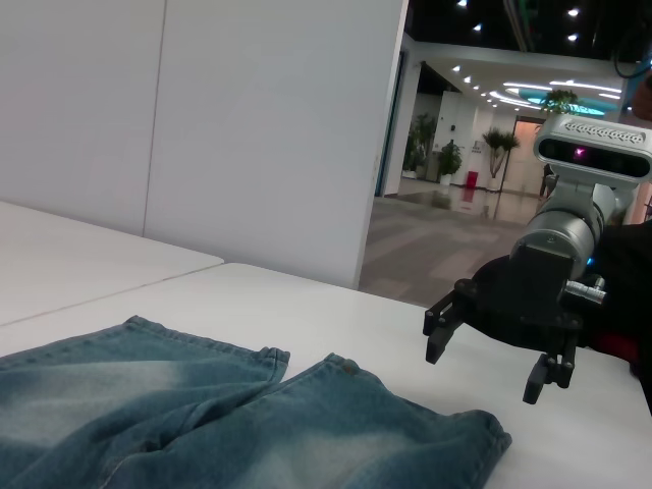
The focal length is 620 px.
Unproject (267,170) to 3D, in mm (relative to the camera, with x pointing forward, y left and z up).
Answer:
(1003, 83, 125)

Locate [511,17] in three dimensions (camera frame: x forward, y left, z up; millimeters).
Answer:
(6044, -1860, 2221)

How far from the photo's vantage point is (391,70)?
0.915 m

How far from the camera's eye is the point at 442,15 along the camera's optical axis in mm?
6298

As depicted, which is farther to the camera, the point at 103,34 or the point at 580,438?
the point at 103,34

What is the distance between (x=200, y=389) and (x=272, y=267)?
54.3 cm

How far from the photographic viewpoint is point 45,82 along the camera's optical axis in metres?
1.126

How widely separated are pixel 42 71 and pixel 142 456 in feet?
3.166

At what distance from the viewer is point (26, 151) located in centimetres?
116.1

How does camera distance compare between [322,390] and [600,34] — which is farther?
[600,34]

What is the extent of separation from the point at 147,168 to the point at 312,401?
0.700 meters

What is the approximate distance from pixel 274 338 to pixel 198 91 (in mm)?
522

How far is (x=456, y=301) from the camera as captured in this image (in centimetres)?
46.9

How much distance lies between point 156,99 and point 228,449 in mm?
786

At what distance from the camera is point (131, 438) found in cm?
38.0

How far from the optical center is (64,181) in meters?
1.145

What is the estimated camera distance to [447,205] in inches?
253.02

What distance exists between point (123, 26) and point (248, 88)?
9.97 inches

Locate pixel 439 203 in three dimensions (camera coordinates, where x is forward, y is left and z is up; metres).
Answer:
(6.471, -1.257, 0.464)

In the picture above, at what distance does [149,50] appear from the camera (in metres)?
1.047

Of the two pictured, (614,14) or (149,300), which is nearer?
(149,300)

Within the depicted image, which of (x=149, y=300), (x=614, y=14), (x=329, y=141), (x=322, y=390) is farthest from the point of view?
(x=614, y=14)

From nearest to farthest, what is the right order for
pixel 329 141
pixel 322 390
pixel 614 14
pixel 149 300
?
1. pixel 322 390
2. pixel 149 300
3. pixel 329 141
4. pixel 614 14
